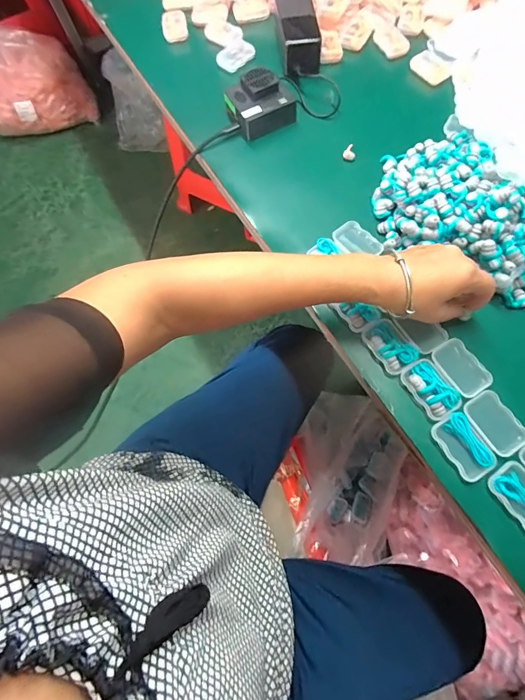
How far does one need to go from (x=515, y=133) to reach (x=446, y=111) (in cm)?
9.4

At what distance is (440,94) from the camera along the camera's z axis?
1.614ft

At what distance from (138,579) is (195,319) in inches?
7.25

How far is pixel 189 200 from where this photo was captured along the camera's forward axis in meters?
1.247

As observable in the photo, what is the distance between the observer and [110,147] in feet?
4.821

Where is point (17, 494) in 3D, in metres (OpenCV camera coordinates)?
(-0.138, 0.079, 0.223)

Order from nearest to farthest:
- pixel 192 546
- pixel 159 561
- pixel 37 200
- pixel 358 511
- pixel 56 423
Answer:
1. pixel 56 423
2. pixel 159 561
3. pixel 192 546
4. pixel 358 511
5. pixel 37 200

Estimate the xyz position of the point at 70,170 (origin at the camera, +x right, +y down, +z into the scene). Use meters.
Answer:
(-0.773, -0.741, 1.466)

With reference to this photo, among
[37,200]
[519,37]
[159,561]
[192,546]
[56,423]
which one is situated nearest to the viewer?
[56,423]

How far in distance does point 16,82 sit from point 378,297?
1.783 m

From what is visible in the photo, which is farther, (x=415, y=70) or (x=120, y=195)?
(x=120, y=195)

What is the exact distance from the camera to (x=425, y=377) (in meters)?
0.364

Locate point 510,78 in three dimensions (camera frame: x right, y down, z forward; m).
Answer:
(0.341, -0.377, 0.467)

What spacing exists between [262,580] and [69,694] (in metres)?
0.231

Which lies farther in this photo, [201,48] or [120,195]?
[120,195]

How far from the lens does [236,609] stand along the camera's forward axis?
0.353 meters

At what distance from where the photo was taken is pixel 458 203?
0.370 meters

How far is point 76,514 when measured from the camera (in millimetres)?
248

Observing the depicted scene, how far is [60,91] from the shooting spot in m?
1.404

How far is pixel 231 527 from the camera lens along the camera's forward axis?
0.394 m

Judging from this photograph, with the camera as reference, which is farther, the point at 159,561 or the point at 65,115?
the point at 65,115

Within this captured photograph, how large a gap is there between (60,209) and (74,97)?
47.6 cm

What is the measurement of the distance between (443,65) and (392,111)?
0.108m
